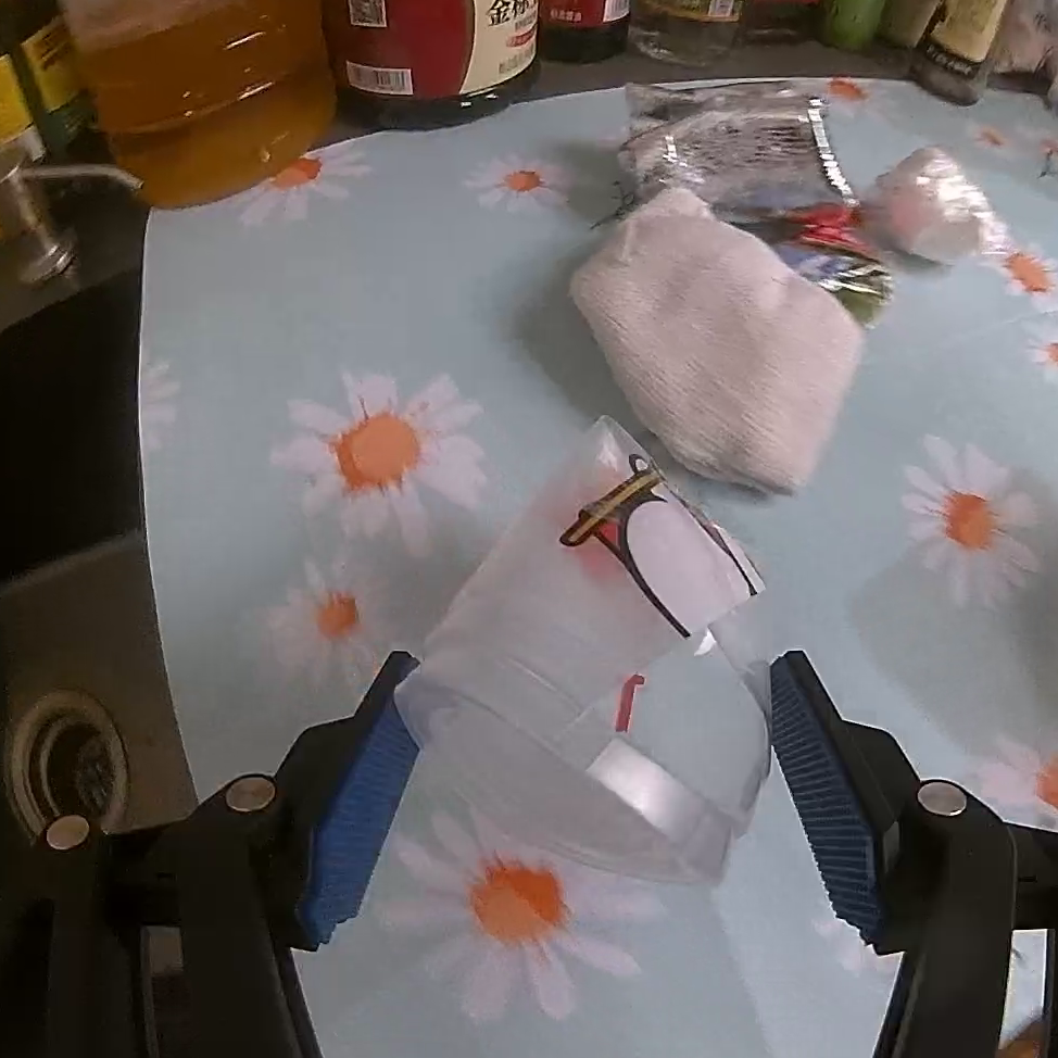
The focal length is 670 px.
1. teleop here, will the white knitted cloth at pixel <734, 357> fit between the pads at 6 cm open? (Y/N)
N
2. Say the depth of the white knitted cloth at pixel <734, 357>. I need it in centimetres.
18.0 cm
